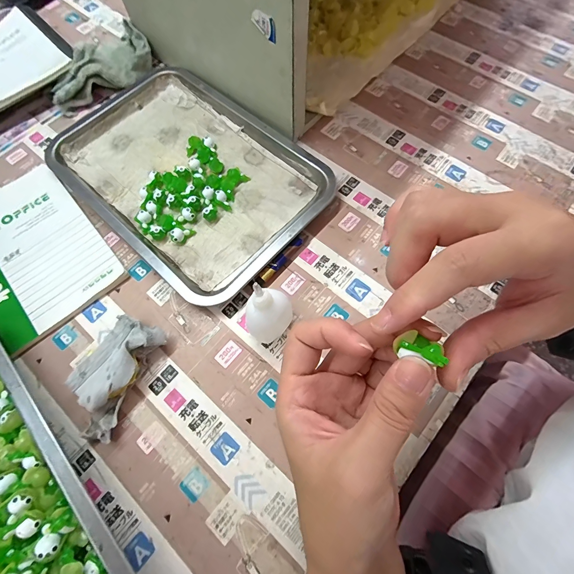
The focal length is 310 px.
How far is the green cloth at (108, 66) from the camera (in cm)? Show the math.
Opposite edges: (52, 97), (147, 40)
True size: about 15.2 cm
Size in pixels = sqrt((147 - 52)^2 + (97 - 40)^2) = 111 px
Distance from the camera = focal length * true size / size in pixels = 310 * 15.2 / 111 = 42.5 cm
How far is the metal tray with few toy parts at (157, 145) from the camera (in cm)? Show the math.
Opposite edges: (106, 101), (275, 258)
True size: about 27.4 cm
Size in pixels = sqrt((275 - 106)^2 + (258 - 101)^2) = 231 px
Distance from the camera = focal length * true size / size in pixels = 310 * 27.4 / 231 = 36.8 cm
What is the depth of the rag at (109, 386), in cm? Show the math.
Opposite edges: (147, 325), (83, 435)
True size: about 11.4 cm
Size in pixels = sqrt((147 - 83)^2 + (435 - 325)^2) = 127 px
Distance from the camera = focal length * true size / size in pixels = 310 * 11.4 / 127 = 27.8 cm
